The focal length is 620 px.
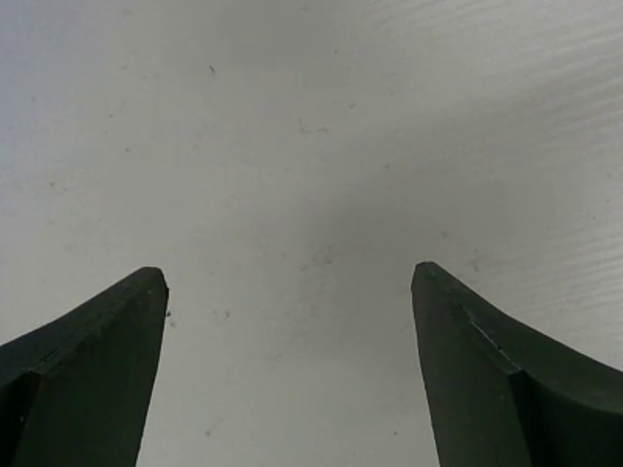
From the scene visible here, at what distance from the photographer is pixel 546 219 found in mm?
241

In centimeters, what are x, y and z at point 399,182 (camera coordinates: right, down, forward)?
(3.6, -2.1, 25.4)

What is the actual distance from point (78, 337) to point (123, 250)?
0.22 metres

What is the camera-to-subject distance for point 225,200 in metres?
0.28

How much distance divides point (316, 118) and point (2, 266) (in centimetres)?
20.0

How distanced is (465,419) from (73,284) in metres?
0.27

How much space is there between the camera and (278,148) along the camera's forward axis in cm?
26.5

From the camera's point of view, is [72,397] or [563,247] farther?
[563,247]

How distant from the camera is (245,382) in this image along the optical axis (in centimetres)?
31.0

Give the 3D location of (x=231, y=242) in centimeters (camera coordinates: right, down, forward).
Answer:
(-3.7, 0.4, 28.7)

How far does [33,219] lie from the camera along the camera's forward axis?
31.9 centimetres

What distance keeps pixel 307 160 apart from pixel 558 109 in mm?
102

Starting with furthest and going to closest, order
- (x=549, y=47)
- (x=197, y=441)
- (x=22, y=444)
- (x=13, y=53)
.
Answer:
(x=197, y=441) > (x=13, y=53) > (x=549, y=47) > (x=22, y=444)

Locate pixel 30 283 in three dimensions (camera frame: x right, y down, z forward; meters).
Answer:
(-0.153, 0.027, 0.333)

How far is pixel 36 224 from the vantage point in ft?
1.05

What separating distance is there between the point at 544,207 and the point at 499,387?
0.17 metres

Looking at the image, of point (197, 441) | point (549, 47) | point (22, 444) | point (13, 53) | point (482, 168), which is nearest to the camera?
point (22, 444)

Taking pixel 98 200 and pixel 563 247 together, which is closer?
pixel 563 247

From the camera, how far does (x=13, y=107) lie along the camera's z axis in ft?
0.99

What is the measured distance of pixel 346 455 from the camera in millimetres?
305

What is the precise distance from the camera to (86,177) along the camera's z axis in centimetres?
30.0

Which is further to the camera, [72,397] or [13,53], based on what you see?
[13,53]

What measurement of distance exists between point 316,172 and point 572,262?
110 millimetres
